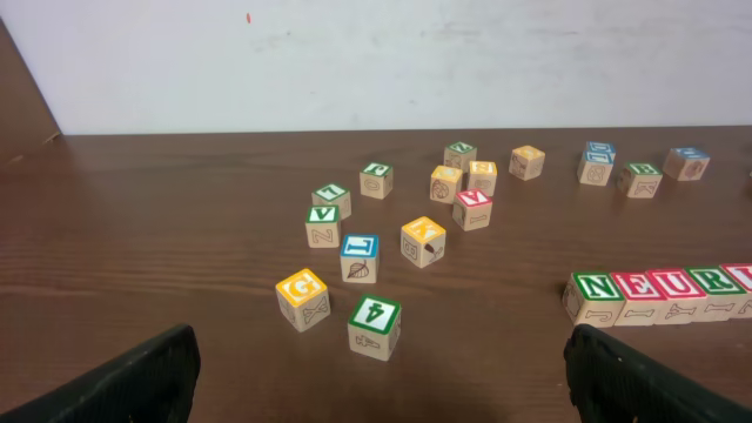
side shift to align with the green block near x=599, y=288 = Right: 6.5 in
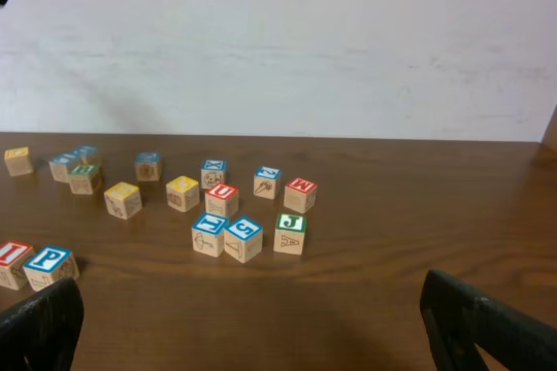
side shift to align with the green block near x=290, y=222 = Right: 1.8 in
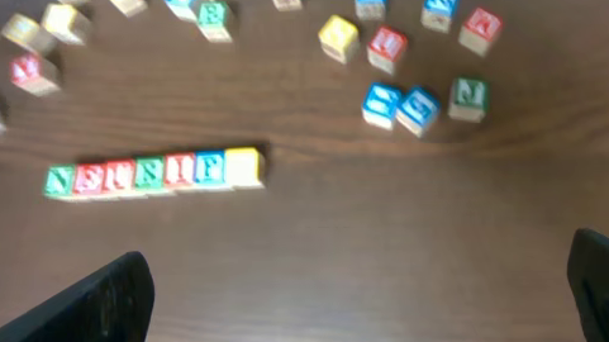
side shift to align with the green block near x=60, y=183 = Left: 11.0 in
